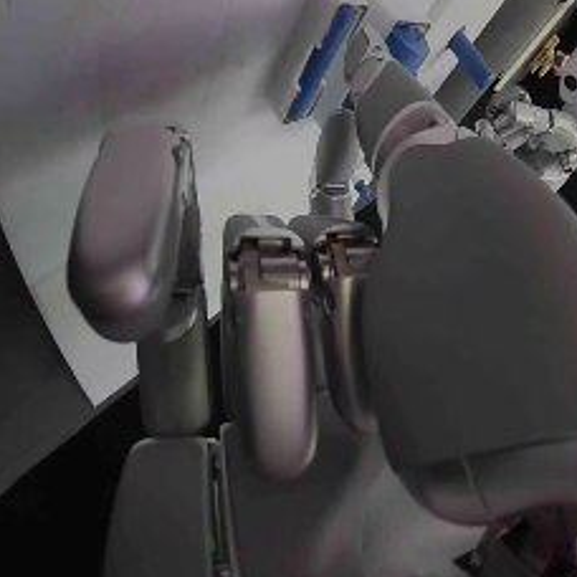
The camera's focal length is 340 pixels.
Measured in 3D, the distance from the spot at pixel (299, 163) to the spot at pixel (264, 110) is 7.9 cm.
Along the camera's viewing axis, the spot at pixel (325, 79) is 13.5 cm out.
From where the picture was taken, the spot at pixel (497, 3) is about 22.5 cm away.
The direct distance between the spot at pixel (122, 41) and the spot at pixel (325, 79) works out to 8.7 cm.
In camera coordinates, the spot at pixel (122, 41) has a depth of 7.9 cm.
